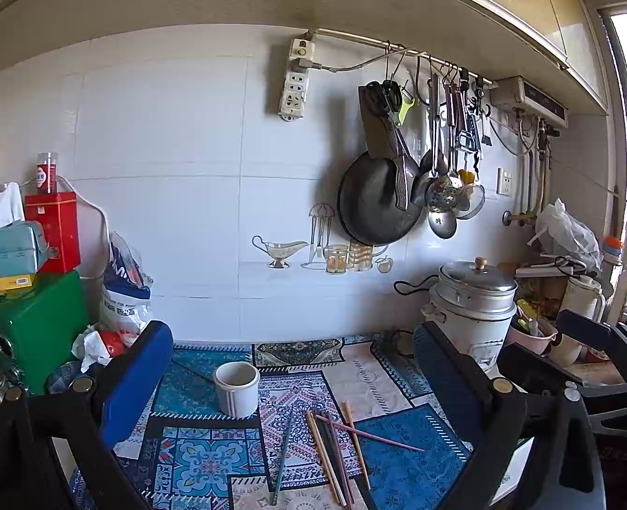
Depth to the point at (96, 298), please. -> About 23.7 inches.
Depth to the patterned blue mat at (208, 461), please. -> About 15.5 inches.
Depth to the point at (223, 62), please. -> About 21.3 inches.
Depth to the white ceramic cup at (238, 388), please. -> About 19.4 inches.
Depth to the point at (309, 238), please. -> About 27.8 inches.
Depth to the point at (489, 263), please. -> About 34.8 inches.
